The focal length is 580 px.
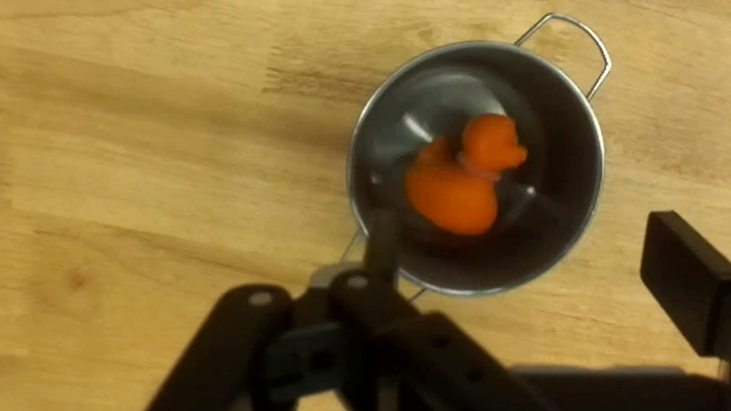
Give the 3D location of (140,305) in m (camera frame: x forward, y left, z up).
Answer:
(0.304, 0.112, -0.049)

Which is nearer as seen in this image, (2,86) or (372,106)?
(372,106)

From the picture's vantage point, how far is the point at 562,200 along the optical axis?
0.801 ft

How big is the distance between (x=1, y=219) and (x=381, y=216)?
9.03 inches

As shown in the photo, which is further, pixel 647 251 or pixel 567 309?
pixel 567 309

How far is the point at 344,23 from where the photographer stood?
266mm

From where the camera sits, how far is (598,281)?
288mm

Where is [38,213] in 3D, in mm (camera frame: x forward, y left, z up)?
(295, 156, -4)

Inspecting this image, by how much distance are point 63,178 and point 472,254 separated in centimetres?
19.6

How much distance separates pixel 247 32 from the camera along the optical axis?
0.882 feet

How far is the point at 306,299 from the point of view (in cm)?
12.5

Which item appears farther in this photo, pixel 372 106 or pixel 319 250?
pixel 319 250

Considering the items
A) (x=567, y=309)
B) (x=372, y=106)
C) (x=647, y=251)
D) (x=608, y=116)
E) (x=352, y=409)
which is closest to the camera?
(x=352, y=409)

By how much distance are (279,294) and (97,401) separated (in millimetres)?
249

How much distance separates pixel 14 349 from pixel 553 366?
27.5cm

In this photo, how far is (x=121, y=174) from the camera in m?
0.288

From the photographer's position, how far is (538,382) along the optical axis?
0.092 metres

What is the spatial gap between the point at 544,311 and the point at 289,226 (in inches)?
5.34

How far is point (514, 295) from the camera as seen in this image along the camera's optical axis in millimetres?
293

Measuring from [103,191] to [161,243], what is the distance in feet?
0.119

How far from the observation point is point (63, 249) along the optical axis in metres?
0.299

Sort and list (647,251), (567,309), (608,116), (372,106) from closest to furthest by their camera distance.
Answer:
1. (647,251)
2. (372,106)
3. (608,116)
4. (567,309)

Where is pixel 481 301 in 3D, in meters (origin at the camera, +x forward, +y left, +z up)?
(0.295, -0.059, -0.049)
